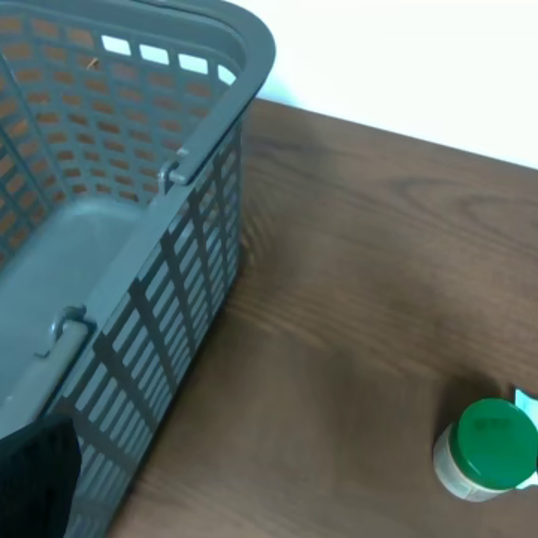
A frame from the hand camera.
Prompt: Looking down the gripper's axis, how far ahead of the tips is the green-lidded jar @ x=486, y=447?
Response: About 204 millimeters, forward only.

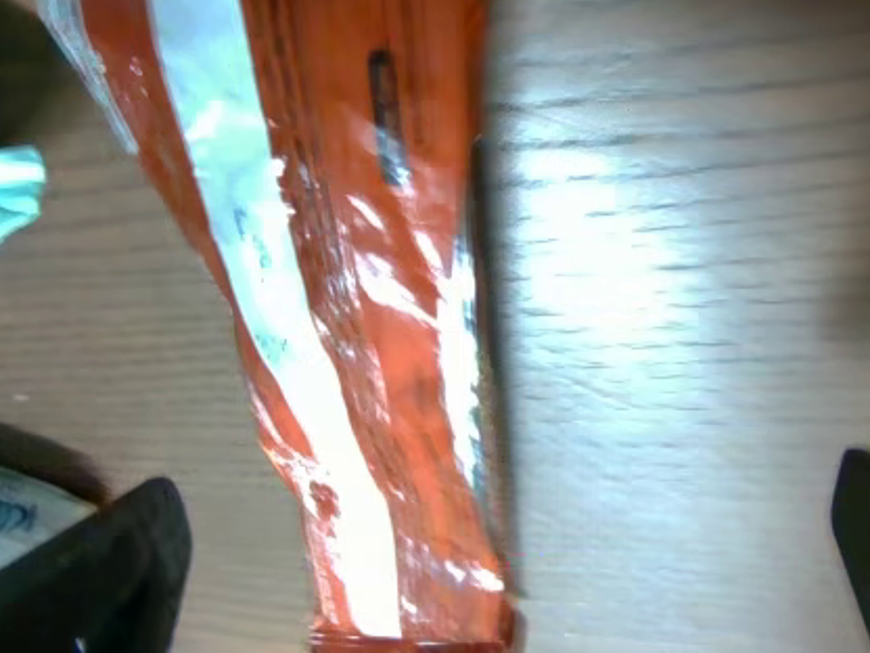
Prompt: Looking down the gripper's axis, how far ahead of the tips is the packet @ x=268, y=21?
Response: About 8 millimeters, forward only.

